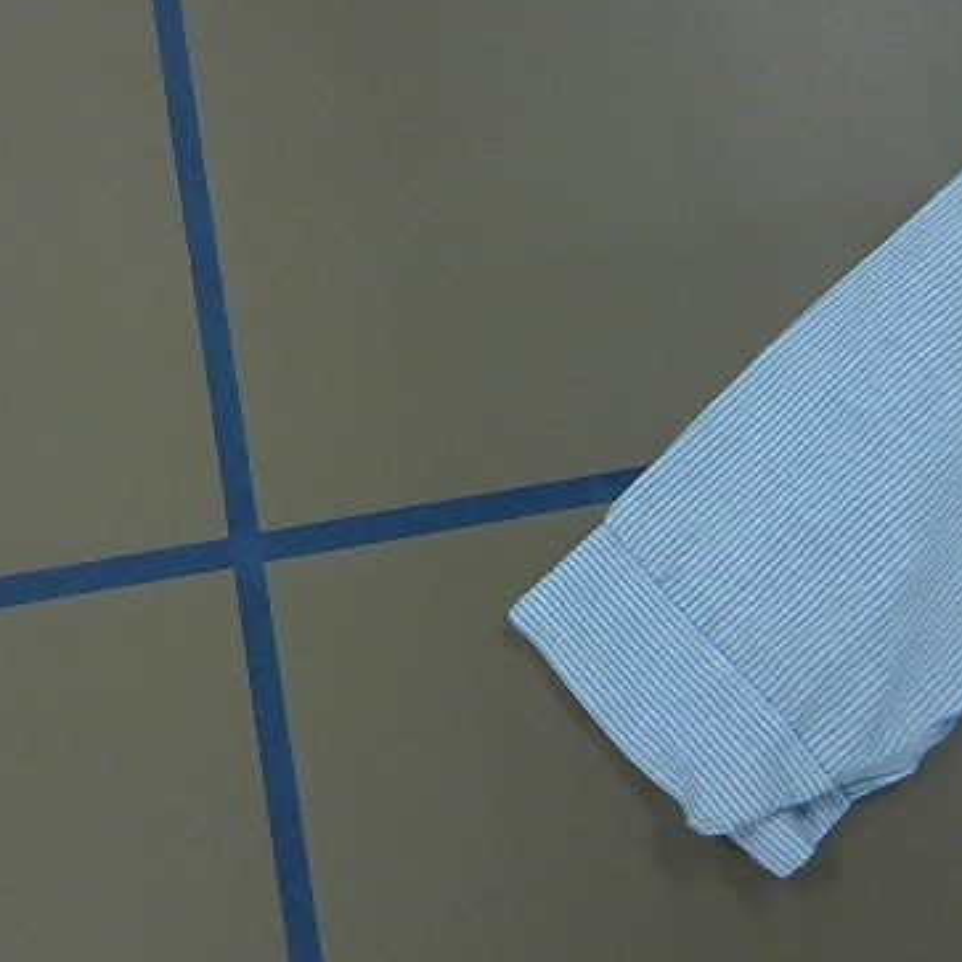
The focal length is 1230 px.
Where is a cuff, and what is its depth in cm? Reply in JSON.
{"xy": [629, 655], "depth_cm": 39.6}
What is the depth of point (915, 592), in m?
0.40
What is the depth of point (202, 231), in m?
0.43
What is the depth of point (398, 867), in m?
0.38
